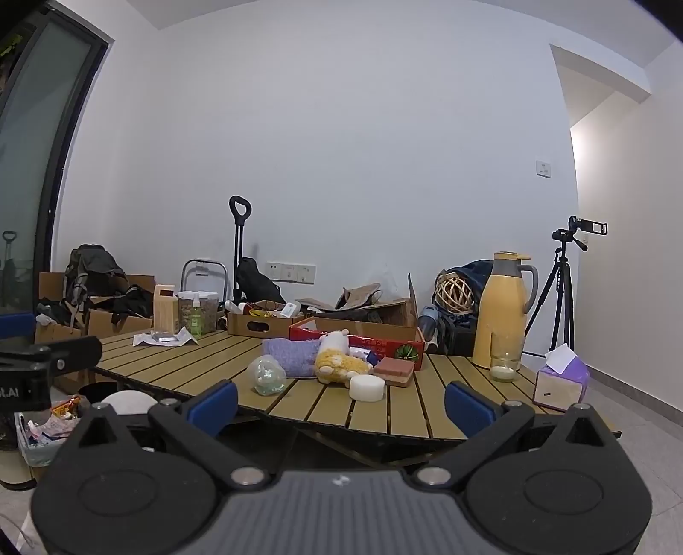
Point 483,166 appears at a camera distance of 4.5 feet.
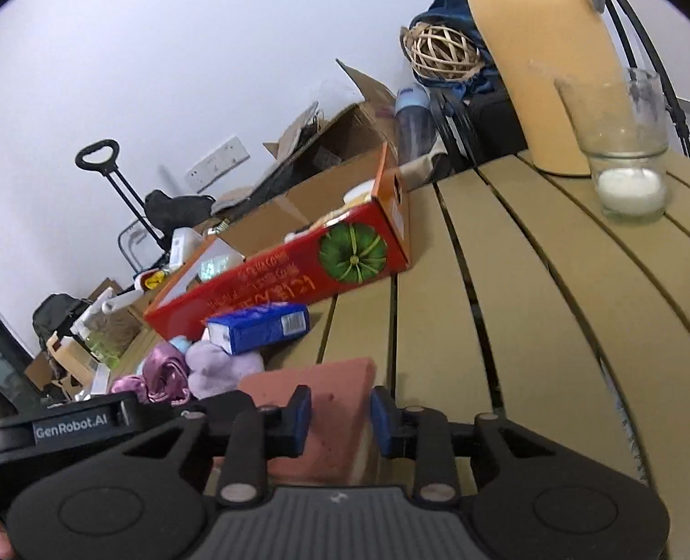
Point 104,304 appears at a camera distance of 1.7 feet.
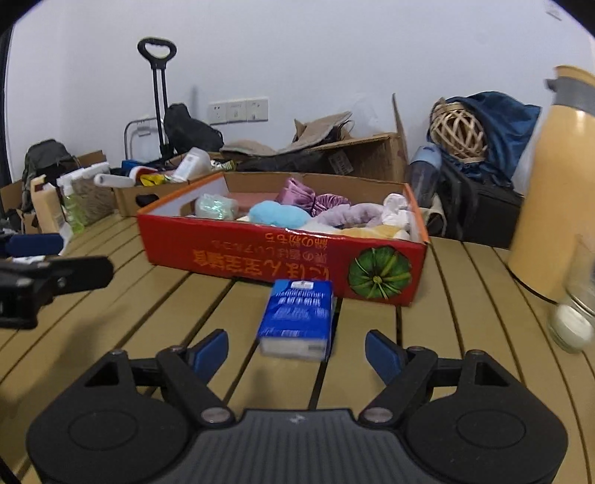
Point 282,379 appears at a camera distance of 0.6 feet.
